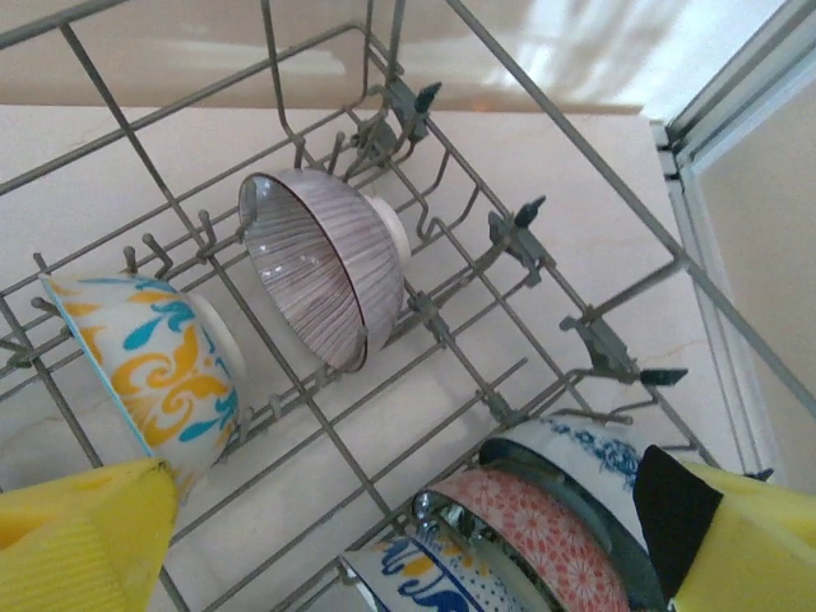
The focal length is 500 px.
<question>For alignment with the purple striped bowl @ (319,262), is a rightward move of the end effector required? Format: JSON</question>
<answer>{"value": false}</answer>
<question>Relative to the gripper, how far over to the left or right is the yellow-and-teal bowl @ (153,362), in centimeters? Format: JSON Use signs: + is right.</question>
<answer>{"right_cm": -9.7}</answer>
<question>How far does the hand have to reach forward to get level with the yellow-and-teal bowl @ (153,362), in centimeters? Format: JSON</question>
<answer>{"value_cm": 8.8}</answer>
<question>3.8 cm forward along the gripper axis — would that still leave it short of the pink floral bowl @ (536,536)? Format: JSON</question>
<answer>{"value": true}</answer>
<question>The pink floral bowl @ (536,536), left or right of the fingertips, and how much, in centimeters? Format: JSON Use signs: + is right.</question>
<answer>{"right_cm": 5.0}</answer>
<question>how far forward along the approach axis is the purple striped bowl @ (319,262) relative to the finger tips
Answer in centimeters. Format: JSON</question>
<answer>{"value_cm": 22.3}</answer>
